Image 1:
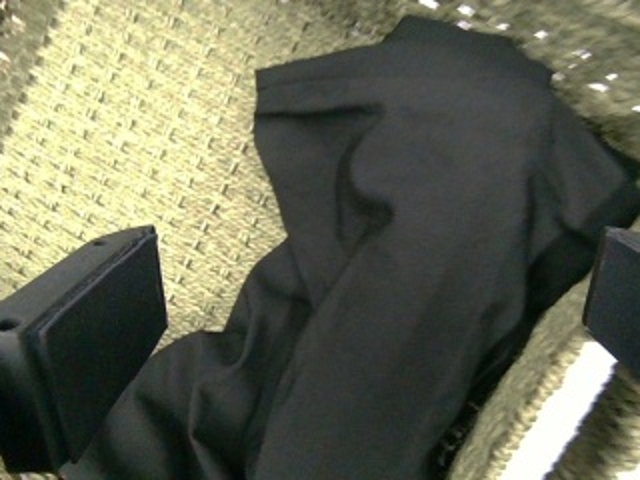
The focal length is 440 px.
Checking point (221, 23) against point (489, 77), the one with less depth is point (489, 77).
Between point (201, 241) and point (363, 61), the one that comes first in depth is point (363, 61).
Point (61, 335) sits 7 cm from the camera.
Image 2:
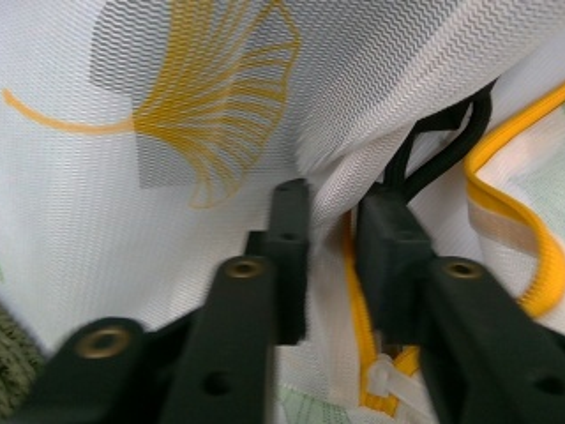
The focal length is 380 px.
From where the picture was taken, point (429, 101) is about 8 cm away.
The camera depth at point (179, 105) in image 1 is 27 cm.
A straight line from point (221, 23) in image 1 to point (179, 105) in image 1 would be 6 cm long.
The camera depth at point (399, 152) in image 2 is 10 cm.
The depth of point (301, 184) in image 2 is 10 cm.
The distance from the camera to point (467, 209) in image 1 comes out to 20 cm.
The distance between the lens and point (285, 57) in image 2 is 9 cm.
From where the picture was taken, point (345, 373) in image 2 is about 10 cm away.
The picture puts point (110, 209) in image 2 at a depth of 11 cm.
